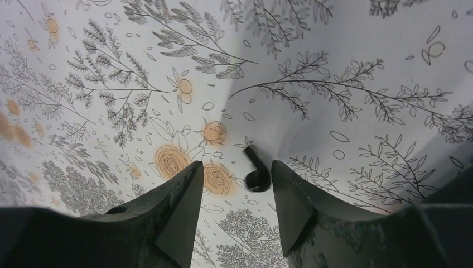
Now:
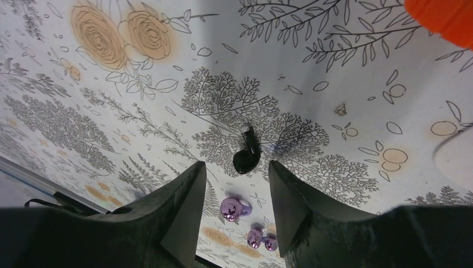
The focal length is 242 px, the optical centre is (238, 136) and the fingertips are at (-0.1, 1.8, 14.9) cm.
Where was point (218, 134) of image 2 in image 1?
[240, 251]
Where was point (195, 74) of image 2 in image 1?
[240, 211]
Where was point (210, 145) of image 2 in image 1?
[229, 255]
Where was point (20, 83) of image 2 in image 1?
[74, 159]
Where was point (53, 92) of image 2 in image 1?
[102, 176]
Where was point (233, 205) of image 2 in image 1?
out of view
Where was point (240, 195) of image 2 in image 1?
out of view
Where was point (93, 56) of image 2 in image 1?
[162, 172]
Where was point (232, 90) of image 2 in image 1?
[264, 229]
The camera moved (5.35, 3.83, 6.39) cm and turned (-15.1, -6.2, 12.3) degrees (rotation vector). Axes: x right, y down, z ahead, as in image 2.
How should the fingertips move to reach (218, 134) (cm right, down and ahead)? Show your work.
Same point in image 1: (240, 251)
Lens distortion: small
Corrected for the turn = (240, 251) rotated by (15.1, 6.2, -12.3) degrees = (281, 176)
Shift in x = 281 - 218 = 63 px
Pixels from centre = 281 - 238 = 43 px
Depth = (focal length * move right - pixels from centre * move ahead) / shift = (242 * 5.35 - 43 * 6.39) / 63 = (1294.7 - 274.77) / 63 = 1019.93 / 63 = 16.2 cm
Right of the camera = (x - centre x) * depth / focal length = (218 - 238) * 16.2 / 242 = -1.3 cm
Down from the camera = (y - centre y) * depth / focal length = (134 - 136) * 16.2 / 242 = -0.1 cm
From the fingertips = (right, down, depth) - fingertips = (-1.3, -0.1, 16.2) - (-0.1, 1.8, 14.9) = (-1.2, -1.9, 1.3) cm
If I closed now, would that point be between the fingertips? no
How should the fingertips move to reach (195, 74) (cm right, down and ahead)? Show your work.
Same point in image 1: (240, 211)
Lens distortion: small
Corrected for the turn = (240, 211) rotated by (15.1, 6.2, -12.3) degrees = (274, 141)
Shift in x = 274 - 195 = 79 px
Pixels from centre = 274 - 238 = 36 px
Depth = (focal length * move right - pixels from centre * move ahead) / shift = (242 * 5.35 - 36 * 6.39) / 79 = (1294.7 - 230.04) / 79 = 1064.66 / 79 = 13.5 cm
Right of the camera = (x - centre x) * depth / focal length = (195 - 238) * 13.5 / 242 = -2.4 cm
Down from the camera = (y - centre y) * depth / focal length = (74 - 136) * 13.5 / 242 = -3.5 cm
From the fingertips = (right, down, depth) - fingertips = (-2.4, -3.5, 13.5) - (-0.1, 1.8, 14.9) = (-2.3, -5.3, -1.4) cm
If I closed now, would that point be between the fingertips? no
